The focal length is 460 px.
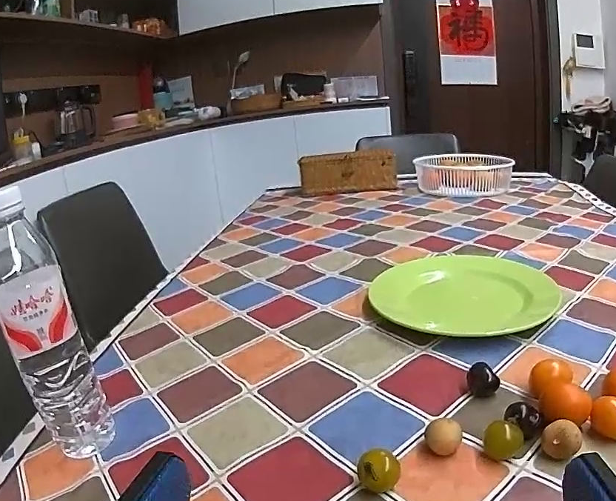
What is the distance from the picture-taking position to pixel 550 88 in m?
2.224

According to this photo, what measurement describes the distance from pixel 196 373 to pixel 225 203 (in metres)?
1.997

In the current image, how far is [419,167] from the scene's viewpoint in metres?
1.110

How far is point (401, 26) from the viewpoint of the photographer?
94.45 inches

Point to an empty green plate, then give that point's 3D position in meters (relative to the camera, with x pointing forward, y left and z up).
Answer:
(463, 294), at (0.515, -0.184, -0.050)

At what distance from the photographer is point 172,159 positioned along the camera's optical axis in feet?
6.010

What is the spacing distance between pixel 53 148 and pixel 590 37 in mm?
2696

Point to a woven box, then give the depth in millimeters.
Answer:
(348, 172), 1192 millimeters

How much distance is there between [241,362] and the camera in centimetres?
44.8

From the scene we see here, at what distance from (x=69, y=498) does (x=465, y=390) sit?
33.8cm

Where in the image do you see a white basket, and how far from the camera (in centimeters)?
[463,172], 104.3 centimeters

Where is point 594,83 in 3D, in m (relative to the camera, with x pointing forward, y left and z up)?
(2.121, -1.569, 1.039)

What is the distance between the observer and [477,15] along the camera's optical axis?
7.556 feet

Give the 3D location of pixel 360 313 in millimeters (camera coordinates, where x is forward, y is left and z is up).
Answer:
(511, -59, -71)

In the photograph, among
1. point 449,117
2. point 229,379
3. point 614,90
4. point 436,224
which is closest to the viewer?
point 229,379

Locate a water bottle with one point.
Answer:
(40, 327)

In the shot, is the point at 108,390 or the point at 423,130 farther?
the point at 423,130

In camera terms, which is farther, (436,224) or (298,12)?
(298,12)

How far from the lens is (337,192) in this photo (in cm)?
120.8

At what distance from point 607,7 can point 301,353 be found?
264.4cm

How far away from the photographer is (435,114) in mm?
2531
